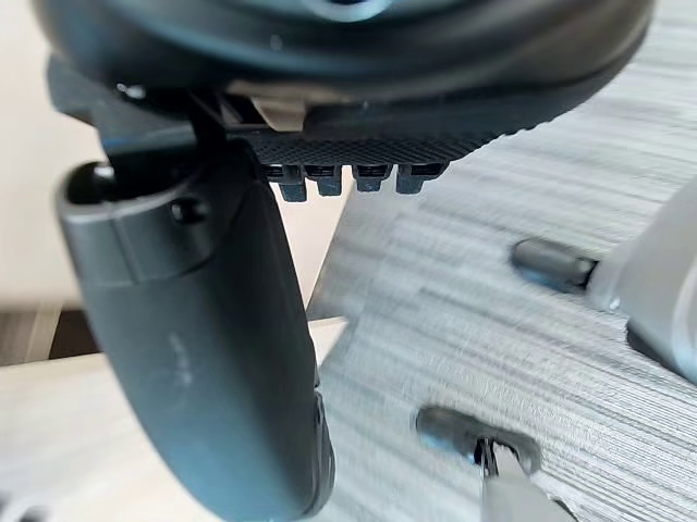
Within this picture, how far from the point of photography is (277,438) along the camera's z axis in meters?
0.07

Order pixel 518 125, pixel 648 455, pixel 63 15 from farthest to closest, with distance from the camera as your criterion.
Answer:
pixel 648 455 → pixel 518 125 → pixel 63 15

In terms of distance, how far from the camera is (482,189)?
60.3cm

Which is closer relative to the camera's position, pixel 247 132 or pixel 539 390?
pixel 247 132

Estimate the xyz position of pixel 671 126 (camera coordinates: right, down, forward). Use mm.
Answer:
(497, -213, 504)

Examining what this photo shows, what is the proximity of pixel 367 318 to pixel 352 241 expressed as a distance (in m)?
0.16

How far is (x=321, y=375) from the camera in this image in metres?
0.69

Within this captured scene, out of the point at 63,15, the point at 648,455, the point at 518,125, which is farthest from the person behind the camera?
the point at 648,455

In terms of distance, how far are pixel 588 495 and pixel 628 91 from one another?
64.8 cm

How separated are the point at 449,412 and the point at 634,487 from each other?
28.5 centimetres

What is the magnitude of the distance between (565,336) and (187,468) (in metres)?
0.61

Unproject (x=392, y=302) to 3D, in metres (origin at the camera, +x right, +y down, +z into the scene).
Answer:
(0.077, 0.078, 0.647)

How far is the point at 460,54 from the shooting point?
4.6 centimetres

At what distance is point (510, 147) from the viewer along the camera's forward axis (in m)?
0.59

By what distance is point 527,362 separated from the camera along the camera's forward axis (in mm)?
550

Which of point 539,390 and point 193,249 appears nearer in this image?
point 193,249

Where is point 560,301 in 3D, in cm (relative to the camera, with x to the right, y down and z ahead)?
(34.1, 6.3, 54.1)

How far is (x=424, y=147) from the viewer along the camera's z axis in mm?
75

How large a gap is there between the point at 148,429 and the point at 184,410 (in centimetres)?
1.0

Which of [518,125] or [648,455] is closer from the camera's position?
[518,125]

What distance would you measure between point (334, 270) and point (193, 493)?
2.071 feet

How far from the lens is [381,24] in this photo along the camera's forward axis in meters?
0.04

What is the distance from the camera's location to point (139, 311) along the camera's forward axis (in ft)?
0.17
